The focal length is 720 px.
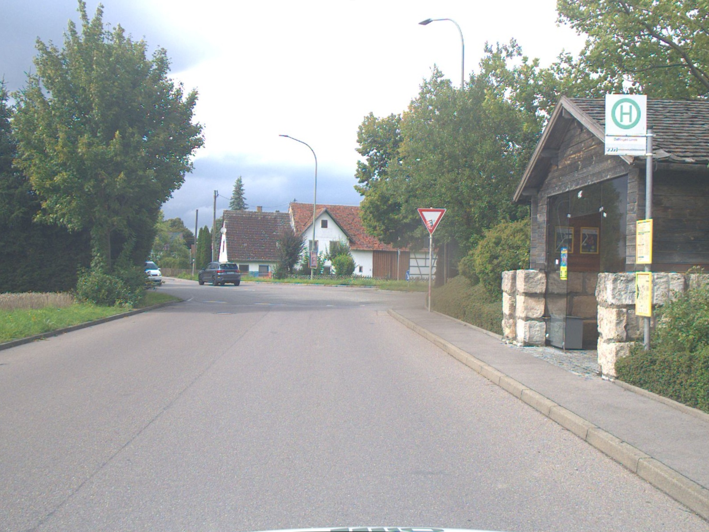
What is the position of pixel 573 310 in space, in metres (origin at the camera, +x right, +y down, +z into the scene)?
(4.09, 0.79, 13.42)

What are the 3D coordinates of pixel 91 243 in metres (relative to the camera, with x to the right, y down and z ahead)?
(-10.16, -0.83, 27.57)

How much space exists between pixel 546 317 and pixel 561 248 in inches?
51.7

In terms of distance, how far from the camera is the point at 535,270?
12803 mm

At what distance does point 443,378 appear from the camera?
32.4 feet

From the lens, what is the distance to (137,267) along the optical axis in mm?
27919

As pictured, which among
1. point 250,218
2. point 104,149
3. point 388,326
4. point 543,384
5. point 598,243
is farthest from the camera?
point 250,218

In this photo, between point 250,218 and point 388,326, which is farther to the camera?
point 250,218

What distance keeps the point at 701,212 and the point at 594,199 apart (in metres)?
4.38

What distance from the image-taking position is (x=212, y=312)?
23.6 meters

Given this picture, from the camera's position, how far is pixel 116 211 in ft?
87.2

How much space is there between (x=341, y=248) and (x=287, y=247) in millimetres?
6652

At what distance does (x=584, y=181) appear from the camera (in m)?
11.2

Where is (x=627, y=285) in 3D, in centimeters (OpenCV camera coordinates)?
(329, 22, 866)

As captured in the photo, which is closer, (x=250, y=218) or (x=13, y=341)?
(x=13, y=341)

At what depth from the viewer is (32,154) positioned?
23.5 meters

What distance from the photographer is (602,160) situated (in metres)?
10.4

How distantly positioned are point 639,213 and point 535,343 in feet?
13.7

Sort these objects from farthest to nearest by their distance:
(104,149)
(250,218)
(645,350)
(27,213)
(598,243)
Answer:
(250,218) → (27,213) → (104,149) → (598,243) → (645,350)

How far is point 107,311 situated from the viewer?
70.7ft

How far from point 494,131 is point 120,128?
12.4 m

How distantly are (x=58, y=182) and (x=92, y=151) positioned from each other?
1.39 metres

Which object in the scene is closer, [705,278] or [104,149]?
[705,278]
